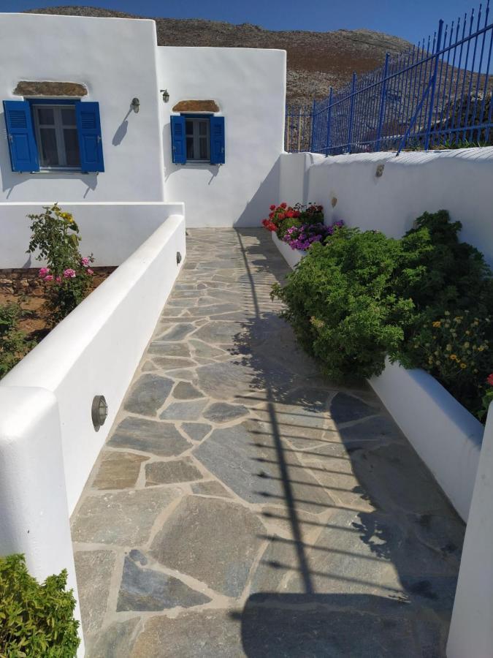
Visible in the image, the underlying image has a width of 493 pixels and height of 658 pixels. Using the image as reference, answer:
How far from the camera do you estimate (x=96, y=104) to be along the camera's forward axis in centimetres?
1033

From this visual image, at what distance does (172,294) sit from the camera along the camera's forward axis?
7.11m

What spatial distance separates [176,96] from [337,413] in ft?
32.7

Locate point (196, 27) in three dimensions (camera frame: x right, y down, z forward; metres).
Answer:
(-5.15, -30.80, 50.34)

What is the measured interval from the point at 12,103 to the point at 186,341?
307 inches

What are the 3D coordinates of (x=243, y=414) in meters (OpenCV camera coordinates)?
(-0.02, 0.68, 3.94)

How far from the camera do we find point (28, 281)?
328 inches

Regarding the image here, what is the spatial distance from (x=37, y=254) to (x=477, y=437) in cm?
750

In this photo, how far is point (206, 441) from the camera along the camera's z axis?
11.7 ft

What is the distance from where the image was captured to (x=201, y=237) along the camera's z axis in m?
11.4

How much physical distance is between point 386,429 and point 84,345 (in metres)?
2.26

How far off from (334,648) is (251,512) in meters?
0.91

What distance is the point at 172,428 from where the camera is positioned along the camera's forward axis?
147 inches

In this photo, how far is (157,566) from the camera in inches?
98.4

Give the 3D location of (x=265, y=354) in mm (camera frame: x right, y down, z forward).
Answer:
(196, 268, 5082)

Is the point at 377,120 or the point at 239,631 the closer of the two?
the point at 239,631

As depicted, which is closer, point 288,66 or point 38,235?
point 38,235

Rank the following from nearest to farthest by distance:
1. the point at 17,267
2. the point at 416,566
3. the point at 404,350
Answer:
the point at 416,566 → the point at 404,350 → the point at 17,267

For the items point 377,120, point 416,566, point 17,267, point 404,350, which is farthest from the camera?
point 17,267

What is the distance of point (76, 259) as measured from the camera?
23.9ft

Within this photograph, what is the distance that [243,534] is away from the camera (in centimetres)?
271

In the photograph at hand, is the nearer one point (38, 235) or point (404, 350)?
point (404, 350)

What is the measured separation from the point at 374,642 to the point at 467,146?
4.39 m
